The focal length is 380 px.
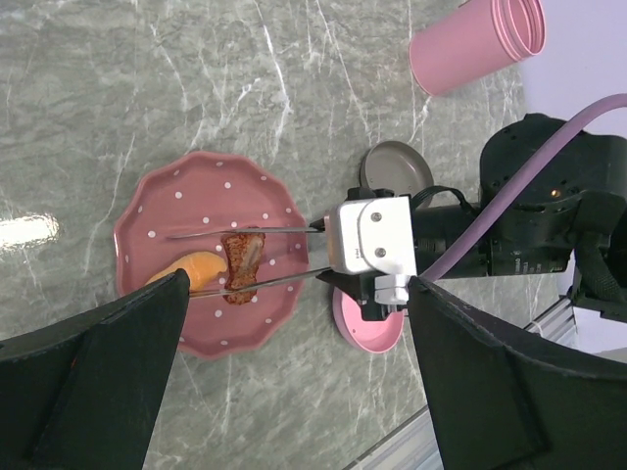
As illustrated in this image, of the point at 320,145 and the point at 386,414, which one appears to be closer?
the point at 320,145

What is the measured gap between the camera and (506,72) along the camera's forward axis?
0.780 metres

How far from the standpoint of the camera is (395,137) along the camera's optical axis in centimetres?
56.1

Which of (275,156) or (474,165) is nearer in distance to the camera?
(275,156)

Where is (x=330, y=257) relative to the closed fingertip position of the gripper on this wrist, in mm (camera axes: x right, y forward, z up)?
(17, 80, 6)

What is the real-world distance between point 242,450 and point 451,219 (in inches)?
12.24

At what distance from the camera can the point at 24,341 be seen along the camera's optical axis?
82 mm

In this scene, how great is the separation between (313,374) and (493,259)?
26.6cm

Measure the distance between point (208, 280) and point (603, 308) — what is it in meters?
0.305

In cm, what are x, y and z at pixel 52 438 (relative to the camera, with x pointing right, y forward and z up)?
(-5.1, 7.4, -3.9)

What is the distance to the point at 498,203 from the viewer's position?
0.193 m

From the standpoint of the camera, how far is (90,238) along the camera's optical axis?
0.322 meters

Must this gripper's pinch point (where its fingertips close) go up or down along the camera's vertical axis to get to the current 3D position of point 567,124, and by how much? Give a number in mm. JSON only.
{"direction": "up", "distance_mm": 74}

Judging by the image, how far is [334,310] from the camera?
0.448m

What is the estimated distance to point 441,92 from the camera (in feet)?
2.022

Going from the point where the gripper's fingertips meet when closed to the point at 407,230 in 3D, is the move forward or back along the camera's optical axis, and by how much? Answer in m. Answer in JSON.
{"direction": "forward", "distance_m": 0.069}

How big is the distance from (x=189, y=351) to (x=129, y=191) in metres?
0.153

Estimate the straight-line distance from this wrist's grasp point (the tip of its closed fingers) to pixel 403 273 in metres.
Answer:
0.089

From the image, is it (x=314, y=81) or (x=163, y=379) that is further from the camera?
(x=314, y=81)

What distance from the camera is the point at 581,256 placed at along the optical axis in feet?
0.728

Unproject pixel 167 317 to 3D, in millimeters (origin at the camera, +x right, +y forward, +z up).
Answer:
(-49, 129, -27)

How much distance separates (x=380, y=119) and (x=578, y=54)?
1.792 ft

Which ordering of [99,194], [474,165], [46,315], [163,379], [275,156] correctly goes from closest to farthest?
[163,379], [46,315], [99,194], [275,156], [474,165]

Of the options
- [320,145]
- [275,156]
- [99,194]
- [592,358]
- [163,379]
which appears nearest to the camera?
[592,358]

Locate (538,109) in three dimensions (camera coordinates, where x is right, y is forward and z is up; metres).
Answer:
(0.506, 0.849, 0.287)

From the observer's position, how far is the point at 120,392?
9.9 cm

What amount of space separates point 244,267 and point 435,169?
37.6cm
